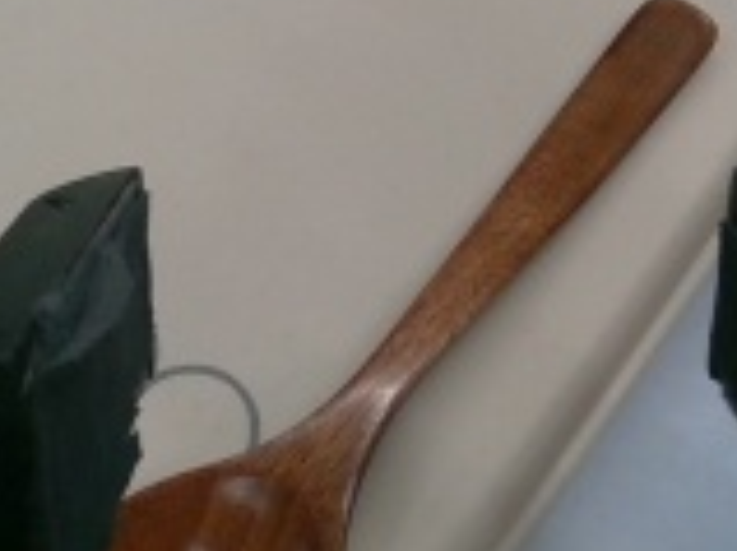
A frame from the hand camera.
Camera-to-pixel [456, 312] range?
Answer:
I'd say 16.5 cm.
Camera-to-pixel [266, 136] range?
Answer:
I'd say 19.0 cm.
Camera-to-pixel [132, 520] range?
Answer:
I'd say 14.6 cm.
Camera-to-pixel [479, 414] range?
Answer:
I'd say 16.6 cm.
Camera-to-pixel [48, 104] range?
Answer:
I'd say 19.4 cm.
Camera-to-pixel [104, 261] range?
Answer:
I'd say 8.7 cm.
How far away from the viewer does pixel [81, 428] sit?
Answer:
Estimated at 7.9 cm.
